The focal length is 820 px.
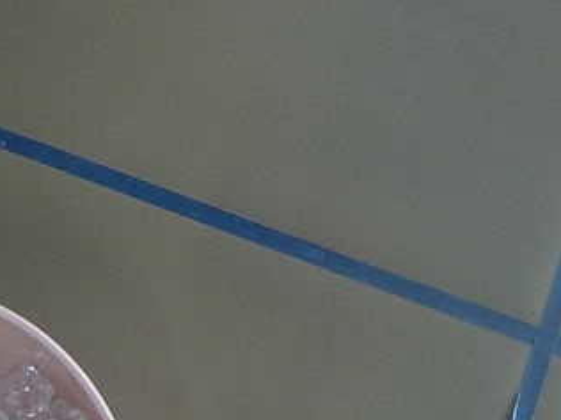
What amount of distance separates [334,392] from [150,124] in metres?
0.164

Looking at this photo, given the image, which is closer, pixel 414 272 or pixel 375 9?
pixel 414 272

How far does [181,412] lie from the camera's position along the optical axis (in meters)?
0.388

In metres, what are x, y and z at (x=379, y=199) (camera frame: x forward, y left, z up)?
(0.415, -0.050, 0.005)

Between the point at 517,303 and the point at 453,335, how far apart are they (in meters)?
0.036

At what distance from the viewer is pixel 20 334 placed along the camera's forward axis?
316 millimetres

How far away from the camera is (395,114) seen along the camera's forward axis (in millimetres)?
427

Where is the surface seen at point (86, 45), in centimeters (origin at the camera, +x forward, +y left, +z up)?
(43.5, 10.2, 8.7)

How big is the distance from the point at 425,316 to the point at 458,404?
0.045 m

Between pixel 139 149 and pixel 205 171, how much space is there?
0.036 metres

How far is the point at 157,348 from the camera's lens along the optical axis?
39.5cm

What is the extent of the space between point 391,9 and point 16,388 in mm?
268

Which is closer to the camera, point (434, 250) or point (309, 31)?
point (434, 250)

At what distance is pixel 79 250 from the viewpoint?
40.7cm

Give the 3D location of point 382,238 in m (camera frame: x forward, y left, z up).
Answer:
(0.410, -0.051, -0.014)

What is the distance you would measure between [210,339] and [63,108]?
142 mm

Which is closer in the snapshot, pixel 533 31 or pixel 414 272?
pixel 414 272

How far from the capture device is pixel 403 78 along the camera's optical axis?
43.2cm

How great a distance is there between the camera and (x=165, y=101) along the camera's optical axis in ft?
1.401

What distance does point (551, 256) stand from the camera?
40.9 cm

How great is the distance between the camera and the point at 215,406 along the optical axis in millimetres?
388
